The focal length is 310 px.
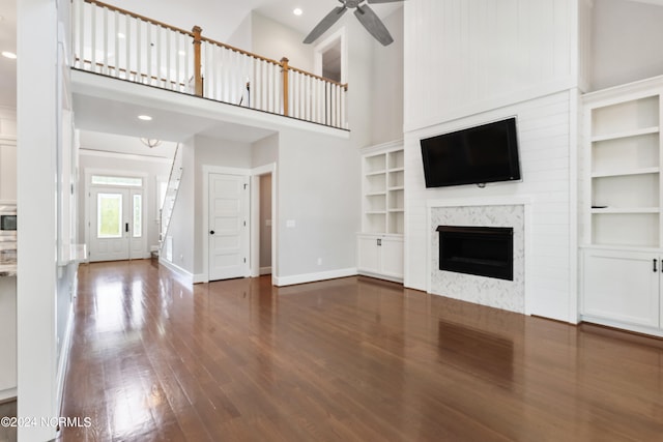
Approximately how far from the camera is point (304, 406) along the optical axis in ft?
6.65

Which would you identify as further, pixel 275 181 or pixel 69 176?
pixel 275 181

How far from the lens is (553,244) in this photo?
12.3 ft

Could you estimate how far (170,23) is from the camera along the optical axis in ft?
23.4

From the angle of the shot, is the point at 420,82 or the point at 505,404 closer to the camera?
the point at 505,404

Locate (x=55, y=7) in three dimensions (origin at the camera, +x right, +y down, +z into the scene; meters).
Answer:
(-1.62, -1.25, 1.83)

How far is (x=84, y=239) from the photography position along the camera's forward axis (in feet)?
27.7

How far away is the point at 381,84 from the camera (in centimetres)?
677

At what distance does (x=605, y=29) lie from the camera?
3.77 meters

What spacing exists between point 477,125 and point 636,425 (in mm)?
3571

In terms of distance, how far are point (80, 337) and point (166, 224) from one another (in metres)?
4.92

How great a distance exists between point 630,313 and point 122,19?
33.4 ft

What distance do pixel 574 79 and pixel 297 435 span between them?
445 cm

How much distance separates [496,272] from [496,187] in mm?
1161

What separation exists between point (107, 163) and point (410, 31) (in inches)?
338

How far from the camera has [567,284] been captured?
11.9ft

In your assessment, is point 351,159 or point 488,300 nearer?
point 488,300

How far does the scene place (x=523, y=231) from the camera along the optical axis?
3.99 meters

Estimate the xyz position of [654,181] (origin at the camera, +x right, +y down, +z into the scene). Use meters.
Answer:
(3.45, -0.42, 3.33)

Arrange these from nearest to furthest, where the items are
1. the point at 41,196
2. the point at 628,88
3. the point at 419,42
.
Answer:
the point at 41,196
the point at 628,88
the point at 419,42

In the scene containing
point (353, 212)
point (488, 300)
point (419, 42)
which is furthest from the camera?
point (353, 212)

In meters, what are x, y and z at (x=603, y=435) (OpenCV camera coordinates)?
(1.52, 1.20, 1.74)

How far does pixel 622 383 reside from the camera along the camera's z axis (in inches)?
90.4
